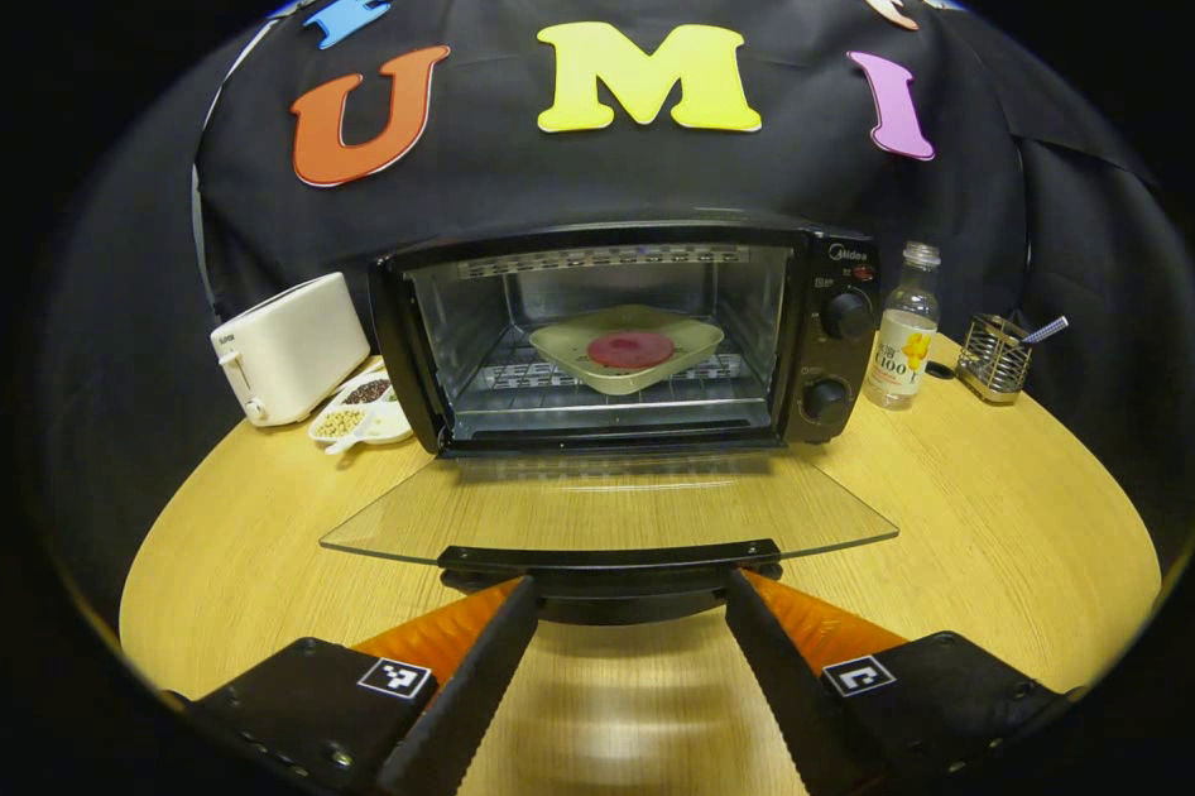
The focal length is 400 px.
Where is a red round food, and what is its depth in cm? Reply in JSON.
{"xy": [624, 349], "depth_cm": 35.1}
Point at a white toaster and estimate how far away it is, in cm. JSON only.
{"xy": [293, 377], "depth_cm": 34.9}
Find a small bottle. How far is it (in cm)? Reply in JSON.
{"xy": [911, 313], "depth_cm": 30.0}
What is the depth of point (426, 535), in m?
0.254
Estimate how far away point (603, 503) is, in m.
0.283
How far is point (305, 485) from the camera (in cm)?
28.9
